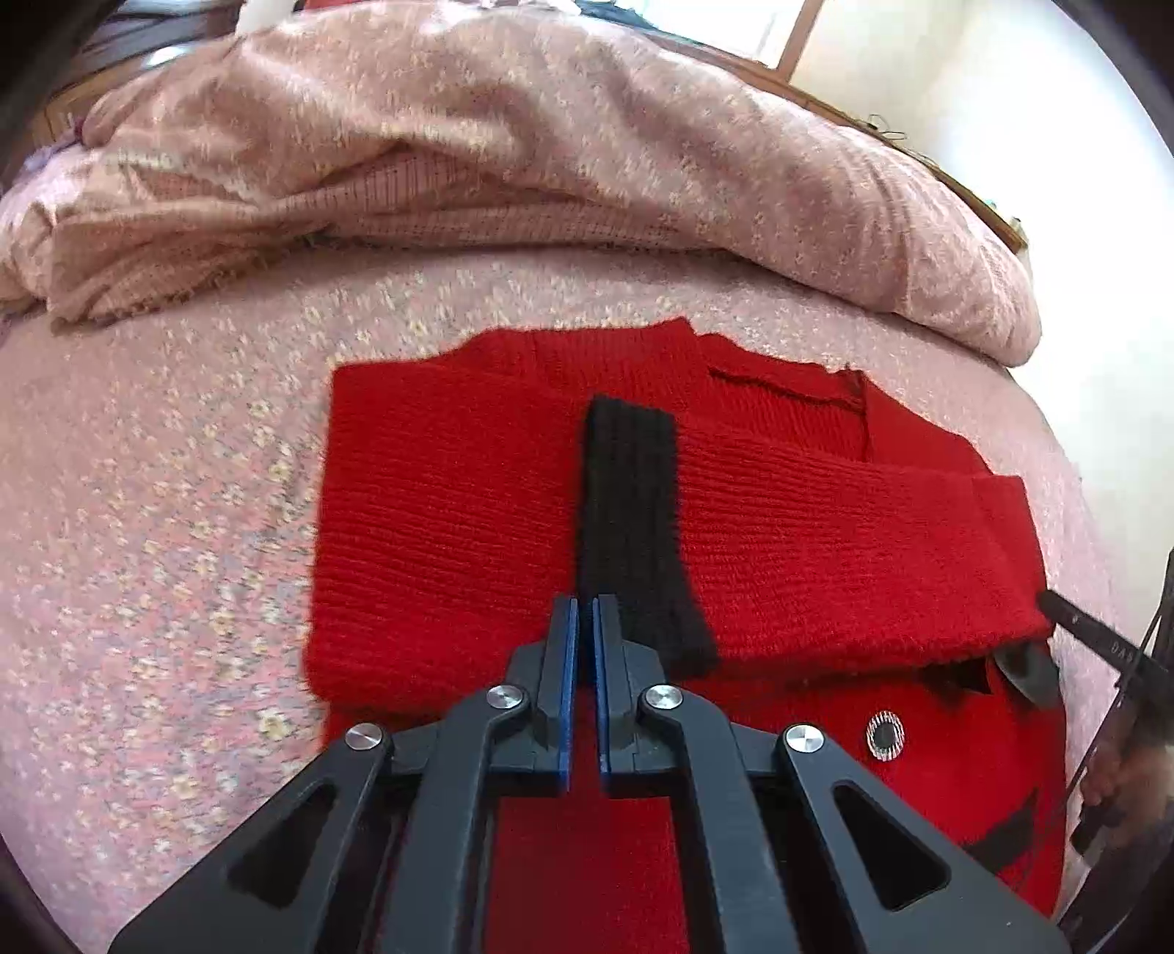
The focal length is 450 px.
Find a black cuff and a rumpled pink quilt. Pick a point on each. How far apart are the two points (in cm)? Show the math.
Black cuff: pixel (632, 529), depth ≈ 15.5 cm
Rumpled pink quilt: pixel (514, 147), depth ≈ 20.8 cm
Difference in the image plane ≈ 22.6 cm
Depth difference = 20.8 − 15.5 = 5.3 cm
Distance = √(difference in the image plane² + depth difference²) = √(22.6² + 5.3²) = 23.2 cm
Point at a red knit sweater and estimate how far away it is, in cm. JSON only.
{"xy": [456, 514], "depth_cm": 14.7}
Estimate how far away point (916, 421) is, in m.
0.278
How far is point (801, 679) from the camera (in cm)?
14.4
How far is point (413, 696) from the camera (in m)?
0.115
